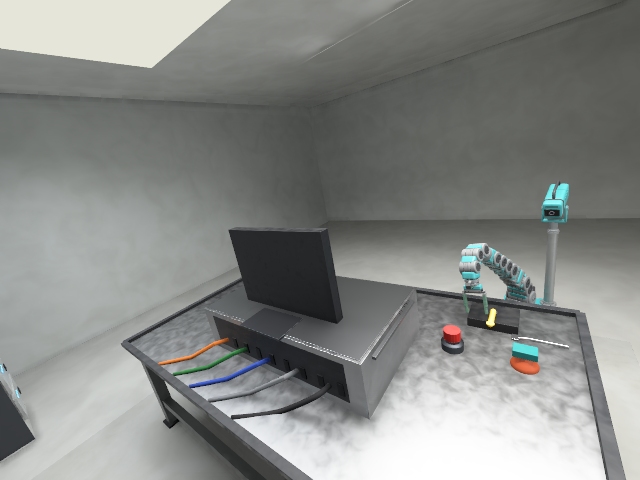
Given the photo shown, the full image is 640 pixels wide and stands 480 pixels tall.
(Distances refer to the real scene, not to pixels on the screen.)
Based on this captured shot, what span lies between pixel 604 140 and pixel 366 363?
215.30 inches

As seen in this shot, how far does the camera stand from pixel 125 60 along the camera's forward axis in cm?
265.8

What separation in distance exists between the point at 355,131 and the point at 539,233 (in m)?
4.128

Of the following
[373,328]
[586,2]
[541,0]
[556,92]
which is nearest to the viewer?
[373,328]

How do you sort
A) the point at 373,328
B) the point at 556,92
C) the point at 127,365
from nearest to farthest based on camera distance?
the point at 373,328 → the point at 127,365 → the point at 556,92

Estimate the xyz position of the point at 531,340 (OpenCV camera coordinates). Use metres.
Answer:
(0.982, 0.467, 1.264)

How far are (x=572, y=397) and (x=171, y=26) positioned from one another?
3.392m

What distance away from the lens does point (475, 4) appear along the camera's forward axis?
2.884m

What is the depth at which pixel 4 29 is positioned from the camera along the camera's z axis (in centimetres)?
190.0

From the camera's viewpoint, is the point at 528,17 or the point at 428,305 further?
the point at 528,17

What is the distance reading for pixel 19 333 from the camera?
3055 mm

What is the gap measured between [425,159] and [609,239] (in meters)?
3.101

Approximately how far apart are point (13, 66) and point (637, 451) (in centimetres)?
518.1

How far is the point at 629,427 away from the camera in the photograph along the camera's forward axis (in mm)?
1498

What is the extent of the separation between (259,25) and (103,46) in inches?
53.19

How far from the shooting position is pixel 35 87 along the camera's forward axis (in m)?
2.913

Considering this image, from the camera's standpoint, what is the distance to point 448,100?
506.9 centimetres

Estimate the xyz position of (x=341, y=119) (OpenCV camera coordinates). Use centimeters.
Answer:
(51.0, -285.6, 645.5)

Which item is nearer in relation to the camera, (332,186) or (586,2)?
(586,2)

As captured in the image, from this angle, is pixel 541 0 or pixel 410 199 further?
pixel 410 199

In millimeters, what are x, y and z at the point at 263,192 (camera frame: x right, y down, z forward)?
(-1191, -1001, 5738)

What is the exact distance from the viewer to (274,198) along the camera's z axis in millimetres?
5988

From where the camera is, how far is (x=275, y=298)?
144.2 centimetres
